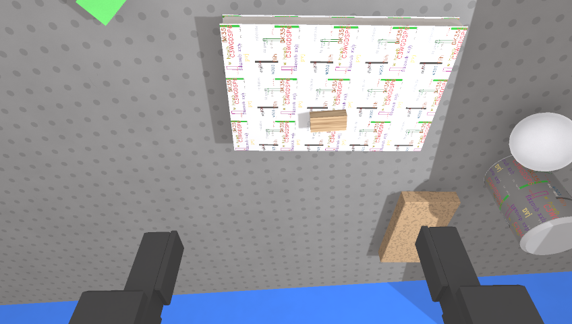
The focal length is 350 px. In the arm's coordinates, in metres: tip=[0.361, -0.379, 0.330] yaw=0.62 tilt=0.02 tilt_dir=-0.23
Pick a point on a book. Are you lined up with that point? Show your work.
Book: pixel (336, 74)
Where the gripper would land: (287, 1)
Gap right in the image ≈ 0.045 m
Gap up in the image ≈ -0.064 m
Image right, in the arm's axes = (cos(yaw), sin(yaw)) = (cos(0.62), sin(0.62)) = (0.814, 0.581)
Image up, in the arm's axes = (-sin(yaw), cos(yaw)) = (-0.581, 0.814)
Move = gap right · image right + gap up · image up = 0.045 · (0.814, 0.581) + (-0.064) · (-0.581, 0.814) = (0.074, -0.026) m
Goal = tip + move = (0.361, -0.379) + (0.074, -0.026) = (0.435, -0.405) m
Length of the move = √(0.074² + (-0.026)²) = 0.078 m
Lined up (within 0.02 m)? 0.078 ≥ 0.02, so no
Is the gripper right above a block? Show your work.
Block: pixel (328, 121)
Where the gripper would land: (287, 1)
Gap right in the image ≈ 0.037 m
Gap up in the image ≈ -0.113 m
Image right, in the arm's axes = (cos(yaw), sin(yaw)) = (cos(0.62), sin(0.62)) = (0.814, 0.581)
Image up, in the arm's axes = (-sin(yaw), cos(yaw)) = (-0.581, 0.814)
Move = gap right · image right + gap up · image up = 0.037 · (0.814, 0.581) + (-0.113) · (-0.581, 0.814) = (0.096, -0.070) m
Goal = tip + move = (0.361, -0.379) + (0.096, -0.070) = (0.457, -0.449) m
Length of the move = √(0.096² + (-0.070)²) = 0.119 m
Lined up (within 0.02 m)? 0.119 ≥ 0.02, so no
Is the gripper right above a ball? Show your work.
Ball: pixel (542, 142)
Where the gripper would land: (287, 1)
Gap right in the image ≈ 0.264 m
Gap up in the image ≈ -0.137 m
Image right, in the arm's axes = (cos(yaw), sin(yaw)) = (cos(0.62), sin(0.62)) = (0.814, 0.581)
Image up, in the arm's axes = (-sin(yaw), cos(yaw)) = (-0.581, 0.814)
Move = gap right · image right + gap up · image up = 0.264 · (0.814, 0.581) + (-0.137) · (-0.581, 0.814) = (0.294, 0.042) m
Goal = tip + move = (0.361, -0.379) + (0.294, 0.042) = (0.655, -0.337) m
Length of the move = √(0.294² + 0.042²) = 0.297 m
Lined up (within 0.02 m)? 0.297 ≥ 0.02, so no
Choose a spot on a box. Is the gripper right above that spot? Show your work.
Box: pixel (411, 220)
Where the gripper would land: (287, 1)
Gap right in the image ≈ 0.171 m
Gap up in the image ≈ -0.313 m
Image right, in the arm's axes = (cos(yaw), sin(yaw)) = (cos(0.62), sin(0.62)) = (0.814, 0.581)
Image up, in the arm's axes = (-sin(yaw), cos(yaw)) = (-0.581, 0.814)
Move = gap right · image right + gap up · image up = 0.171 · (0.814, 0.581) + (-0.313) · (-0.581, 0.814) = (0.321, -0.155) m
Goal = tip + move = (0.361, -0.379) + (0.321, -0.155) = (0.682, -0.534) m
Length of the move = √(0.321² + (-0.155)²) = 0.356 m
Lined up (within 0.02 m)? 0.356 ≥ 0.02, so no
